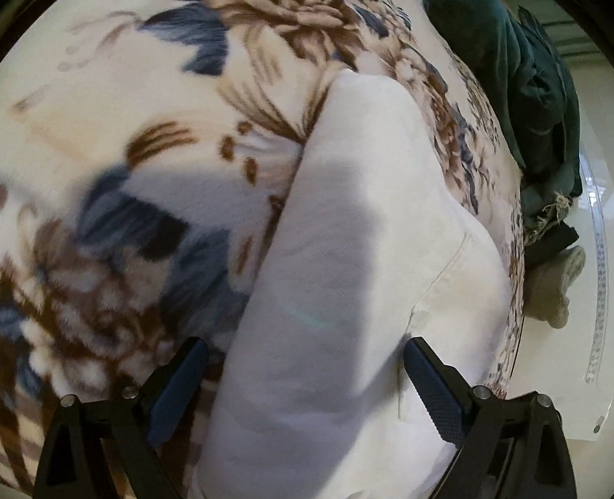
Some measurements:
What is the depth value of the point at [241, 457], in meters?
0.072 meters

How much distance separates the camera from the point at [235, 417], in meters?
0.079 meters

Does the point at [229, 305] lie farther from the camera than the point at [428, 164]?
Nope

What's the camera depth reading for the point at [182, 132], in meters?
0.084 meters

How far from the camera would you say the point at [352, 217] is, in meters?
0.097 meters

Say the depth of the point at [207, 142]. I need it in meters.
0.090 meters

